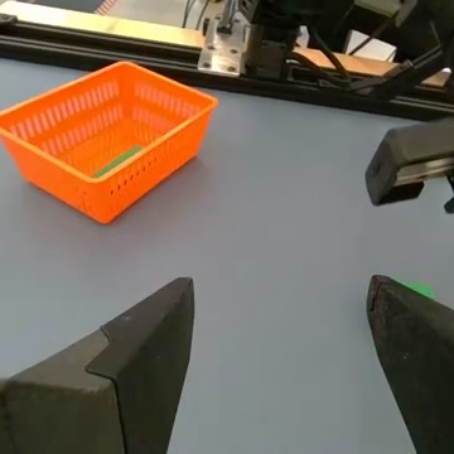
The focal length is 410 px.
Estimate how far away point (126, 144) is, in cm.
39.5
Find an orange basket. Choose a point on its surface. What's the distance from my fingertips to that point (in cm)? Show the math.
Where the fingertips would meet: pixel (279, 302), depth ≈ 11.0 cm
Orange basket: pixel (104, 136), depth ≈ 39.2 cm
Forward = object depth - fingertip depth = 39.2 - 11.0 = 28.2 cm
Right of the fingertips ≈ -14.3 cm
Down from the fingertips ≈ -11.0 cm
Distance = √(forward² + right² + down²) = √(28.2² + (-14.3)² + (-11.0)²) = 33.5 cm
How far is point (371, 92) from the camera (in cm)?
49.8
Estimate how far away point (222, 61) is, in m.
0.50
